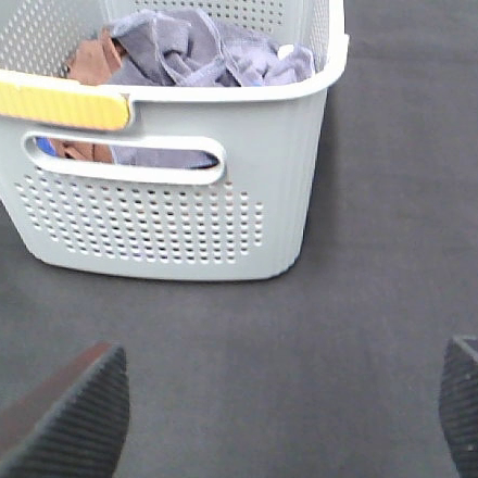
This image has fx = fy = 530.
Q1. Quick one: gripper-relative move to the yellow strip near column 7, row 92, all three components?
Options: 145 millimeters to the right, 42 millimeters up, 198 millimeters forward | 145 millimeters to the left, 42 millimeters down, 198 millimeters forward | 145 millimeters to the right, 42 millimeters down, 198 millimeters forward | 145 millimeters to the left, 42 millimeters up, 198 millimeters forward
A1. 145 millimeters to the left, 42 millimeters up, 198 millimeters forward

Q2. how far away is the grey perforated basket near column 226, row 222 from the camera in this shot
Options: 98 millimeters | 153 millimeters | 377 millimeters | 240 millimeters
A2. 377 millimeters

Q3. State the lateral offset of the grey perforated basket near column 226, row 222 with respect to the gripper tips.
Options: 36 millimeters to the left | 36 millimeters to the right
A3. 36 millimeters to the left

